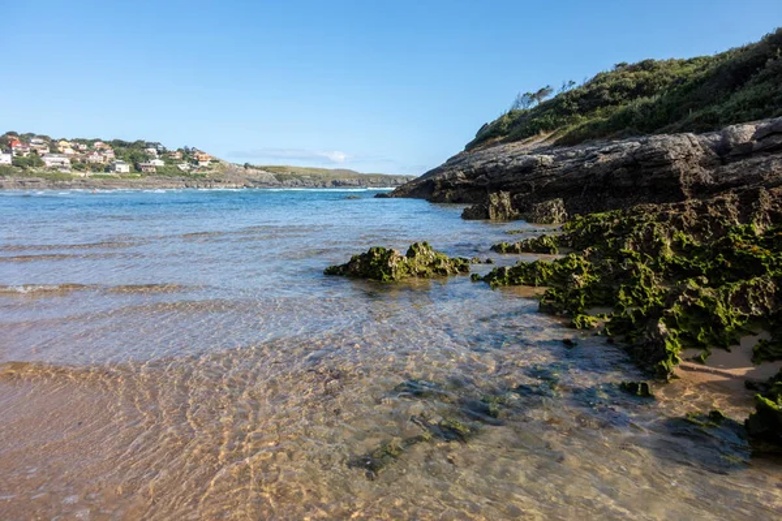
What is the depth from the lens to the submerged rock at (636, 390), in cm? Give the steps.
Edge pixels: (620, 388), (651, 390)
True size parallel to the image plane ≈ 29.6 cm
Size in the image = √((651 - 620)² + (390 - 388)²) = 31 px
Focal length ≈ 480 px
Distance = focal length · true size / size in the image = 480 · 29.6 / 31 = 458.3 cm
